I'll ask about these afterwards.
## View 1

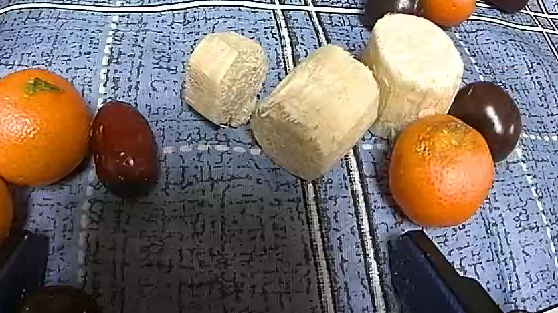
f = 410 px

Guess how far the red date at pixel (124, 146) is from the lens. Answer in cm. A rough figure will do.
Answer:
11 centimeters
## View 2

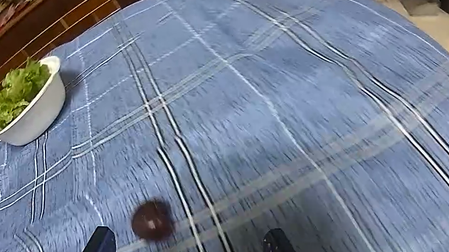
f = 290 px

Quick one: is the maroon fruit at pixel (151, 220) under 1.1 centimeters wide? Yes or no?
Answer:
No
